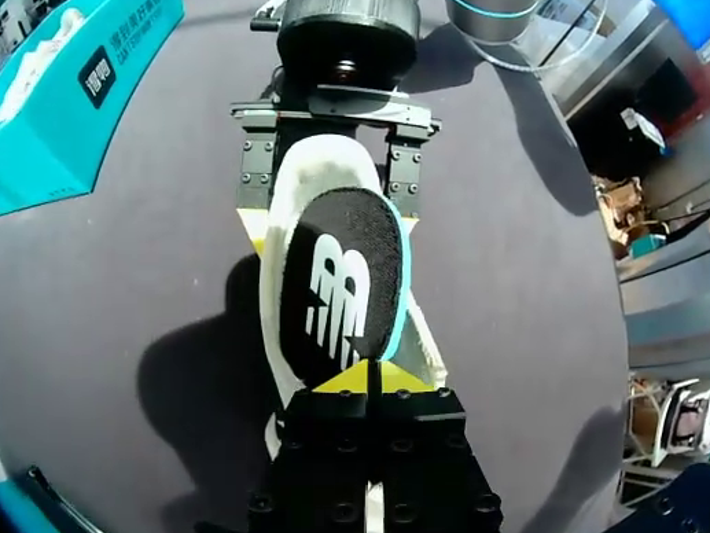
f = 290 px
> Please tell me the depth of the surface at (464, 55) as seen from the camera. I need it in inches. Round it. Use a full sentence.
The surface at (464, 55) has a depth from the camera of 13 inches.
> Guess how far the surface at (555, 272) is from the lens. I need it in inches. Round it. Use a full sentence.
The scene depth at the surface at (555, 272) is 10 inches.
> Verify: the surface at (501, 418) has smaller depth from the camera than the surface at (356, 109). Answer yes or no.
No.
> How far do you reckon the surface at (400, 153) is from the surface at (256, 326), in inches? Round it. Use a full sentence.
The surface at (400, 153) and the surface at (256, 326) sit about 6 inches from each other.
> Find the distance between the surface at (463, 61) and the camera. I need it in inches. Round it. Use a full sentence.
The surface at (463, 61) is at a depth of 13 inches.
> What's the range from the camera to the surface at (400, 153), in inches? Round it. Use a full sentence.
The scene depth at the surface at (400, 153) is 7 inches.
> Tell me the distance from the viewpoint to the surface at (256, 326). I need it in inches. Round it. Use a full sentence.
The distance from the camera to the surface at (256, 326) is 8 inches.
